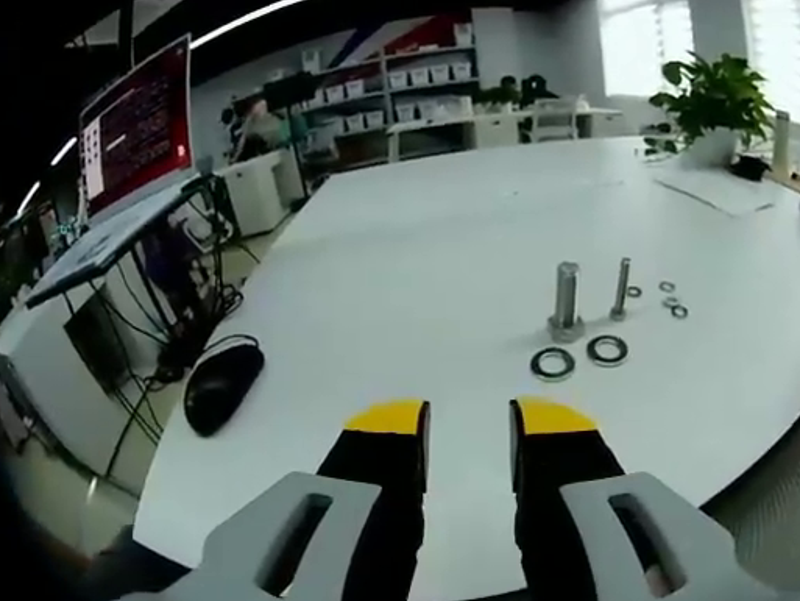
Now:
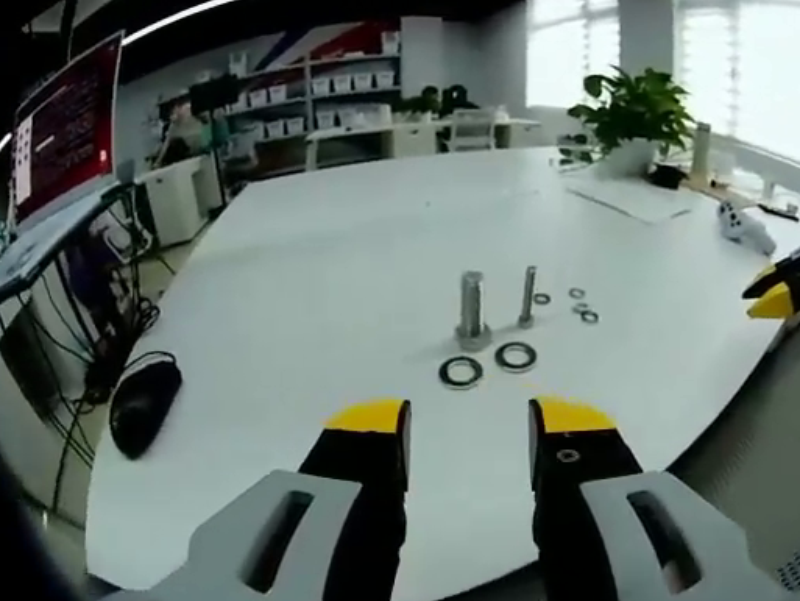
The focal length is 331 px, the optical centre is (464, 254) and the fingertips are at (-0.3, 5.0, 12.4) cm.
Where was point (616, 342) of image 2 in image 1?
[705, 337]
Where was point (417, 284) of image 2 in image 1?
[508, 275]
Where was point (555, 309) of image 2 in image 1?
[646, 303]
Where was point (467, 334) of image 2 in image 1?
[559, 326]
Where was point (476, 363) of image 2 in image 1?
[568, 355]
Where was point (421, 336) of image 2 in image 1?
[512, 327]
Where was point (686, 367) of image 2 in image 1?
[770, 367]
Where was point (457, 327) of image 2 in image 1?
[551, 317]
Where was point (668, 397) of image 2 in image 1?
[750, 396]
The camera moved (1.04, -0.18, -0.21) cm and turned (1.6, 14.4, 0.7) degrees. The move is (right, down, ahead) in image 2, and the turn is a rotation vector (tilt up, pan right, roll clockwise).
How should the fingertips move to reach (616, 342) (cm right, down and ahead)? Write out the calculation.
In image 1: (705, 337)
Lens distortion: too large to triangulate
Depth by eye ≈ 28.1 cm
Right of the camera ≈ 14.4 cm
Down from the camera ≈ 8.3 cm
From the fingertips = (right, down, depth) - fingertips = (14.4, 8.3, 28.1) - (-0.3, 5.0, 12.4) = (14.7, 3.3, 15.7) cm
Between the fingers? no
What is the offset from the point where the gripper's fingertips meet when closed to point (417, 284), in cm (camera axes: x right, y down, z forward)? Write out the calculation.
In image 1: (508, 275)
Lens distortion: small
Corrected for the turn = (508, 275) rotated by (-1.6, -14.4, -0.7) degrees = (425, 284)
Shift in x = 425 - 417 = 8 px, too small to triangulate
Depth by eye ≈ 38.3 cm
Right of the camera = (x - centre x) * depth / focal length = (417 - 464) * 38.3 / 331 = -5.4 cm
Down from the camera = (y - centre y) * depth / focal length = (284 - 254) * 38.3 / 331 = 3.5 cm
From the fingertips = (right, down, depth) - fingertips = (-5.4, 3.5, 38.3) - (-0.3, 5.0, 12.4) = (-5.1, -1.5, 25.9) cm
Between the fingers? no
